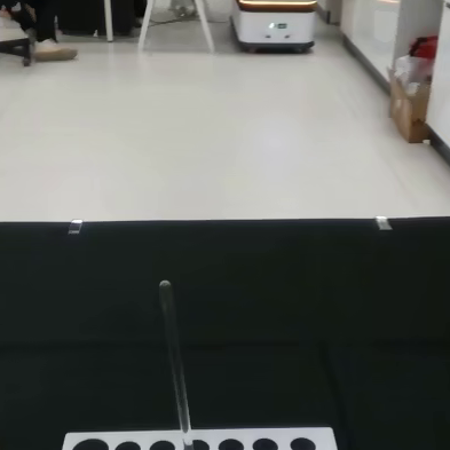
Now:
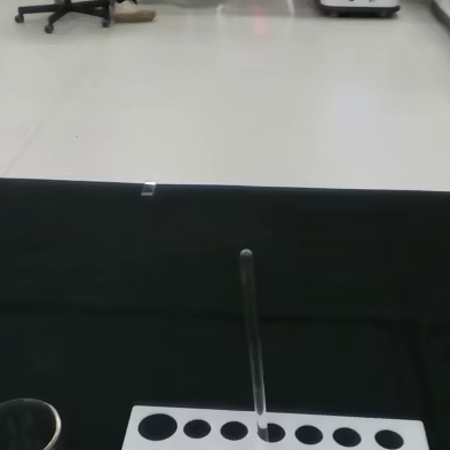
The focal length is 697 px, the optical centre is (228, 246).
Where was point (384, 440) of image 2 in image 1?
[298, 447]
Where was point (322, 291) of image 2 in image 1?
[244, 316]
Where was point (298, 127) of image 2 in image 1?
[222, 160]
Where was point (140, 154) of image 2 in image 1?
[66, 191]
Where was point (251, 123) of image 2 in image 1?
[176, 157]
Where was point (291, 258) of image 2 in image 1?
[214, 286]
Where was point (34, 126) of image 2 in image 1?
out of view
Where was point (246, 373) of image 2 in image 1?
[175, 397]
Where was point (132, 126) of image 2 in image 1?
[57, 163]
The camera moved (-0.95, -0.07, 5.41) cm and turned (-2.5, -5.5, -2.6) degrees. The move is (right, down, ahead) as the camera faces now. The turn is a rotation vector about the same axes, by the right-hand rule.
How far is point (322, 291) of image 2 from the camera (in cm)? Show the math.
In image 1: (244, 316)
Lens distortion: small
Corrected for the turn = (244, 316) rotated by (2.5, 5.5, 2.6) degrees = (309, 288)
Shift in x = 309 - 322 = -13 px
Pixels from centre = 309 - 228 = 81 px
Depth = (focal length * move right - pixels from centre * move ahead) / shift = (697 * (-0.95) - 81 * 5.41) / (-13) = (-662.15 - 438.21) / (-13) = -1100.36 / (-13) = 84.6 cm
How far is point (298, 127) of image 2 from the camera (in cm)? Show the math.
In image 1: (222, 160)
Lens distortion: small
Corrected for the turn = (222, 160) rotated by (2.5, 5.5, 2.6) degrees = (294, 130)
Shift in x = 294 - 298 = -4 px, too small to triangulate
Depth ~ 329.4 cm
